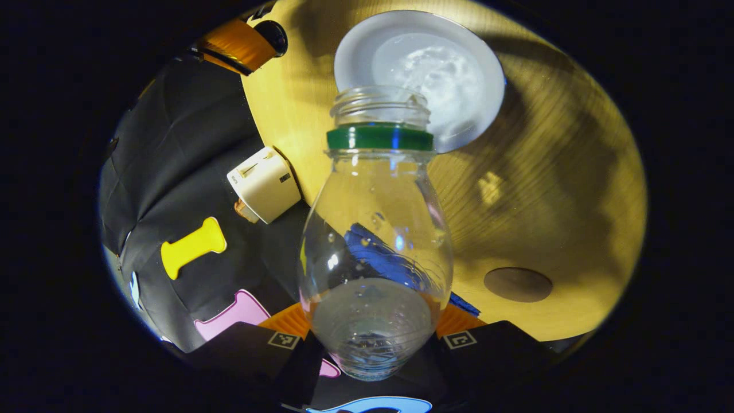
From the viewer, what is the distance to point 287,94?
0.663 feet

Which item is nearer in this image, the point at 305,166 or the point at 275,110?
the point at 275,110

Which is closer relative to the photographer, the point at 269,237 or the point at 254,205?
the point at 254,205

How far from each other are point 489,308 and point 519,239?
248mm

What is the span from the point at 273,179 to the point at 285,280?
288mm

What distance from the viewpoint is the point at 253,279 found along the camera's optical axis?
38.1 cm

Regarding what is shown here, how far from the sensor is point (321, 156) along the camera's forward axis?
0.29 m

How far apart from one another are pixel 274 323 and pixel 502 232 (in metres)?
0.21

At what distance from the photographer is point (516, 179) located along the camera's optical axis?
106 millimetres

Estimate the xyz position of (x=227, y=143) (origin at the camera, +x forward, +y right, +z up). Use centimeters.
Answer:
(50.9, -55.4, 29.1)

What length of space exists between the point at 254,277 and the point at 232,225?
0.22m

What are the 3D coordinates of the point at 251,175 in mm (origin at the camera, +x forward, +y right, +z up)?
(368, -285, 94)

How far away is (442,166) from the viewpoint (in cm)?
15.2

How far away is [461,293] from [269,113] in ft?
1.83

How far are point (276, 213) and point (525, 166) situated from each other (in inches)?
22.76

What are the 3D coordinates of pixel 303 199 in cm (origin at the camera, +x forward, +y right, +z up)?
(59.3, -22.9, 4.1)

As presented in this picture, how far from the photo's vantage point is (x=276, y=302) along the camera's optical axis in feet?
1.18

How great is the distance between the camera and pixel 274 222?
520 millimetres

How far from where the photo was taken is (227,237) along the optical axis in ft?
1.44

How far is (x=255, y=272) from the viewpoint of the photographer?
0.40 metres

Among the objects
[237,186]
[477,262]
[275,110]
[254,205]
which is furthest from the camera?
[254,205]

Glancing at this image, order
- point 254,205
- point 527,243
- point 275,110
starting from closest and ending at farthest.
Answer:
point 527,243 < point 275,110 < point 254,205

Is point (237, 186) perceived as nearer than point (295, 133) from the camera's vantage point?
No
